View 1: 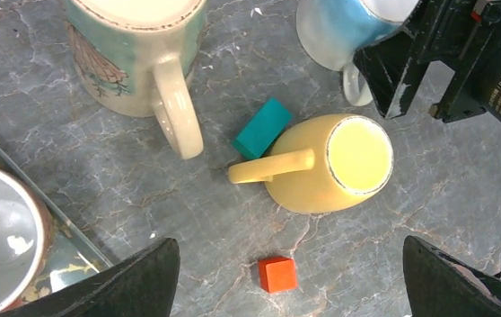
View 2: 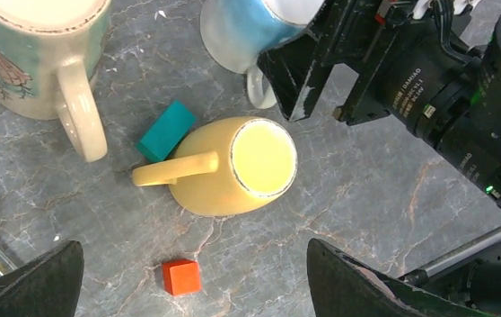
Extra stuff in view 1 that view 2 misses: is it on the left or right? left
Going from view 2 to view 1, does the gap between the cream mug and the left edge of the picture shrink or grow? grow
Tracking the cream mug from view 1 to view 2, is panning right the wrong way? yes
